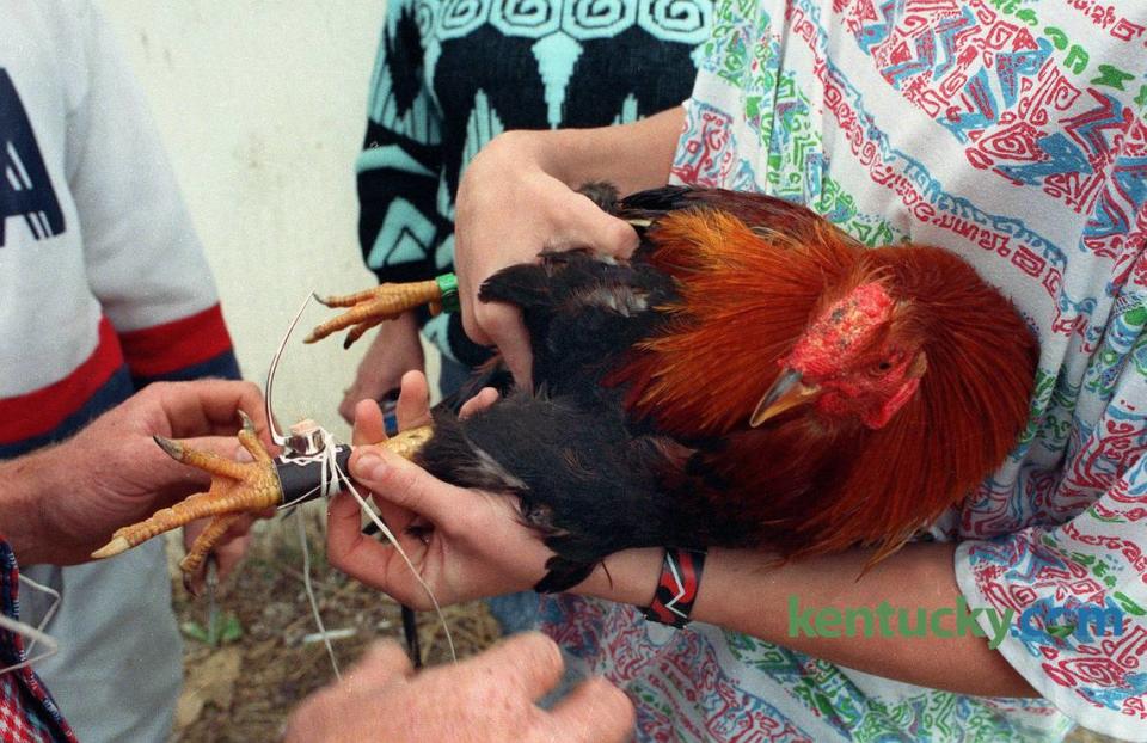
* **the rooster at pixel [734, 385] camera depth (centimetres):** 42.6
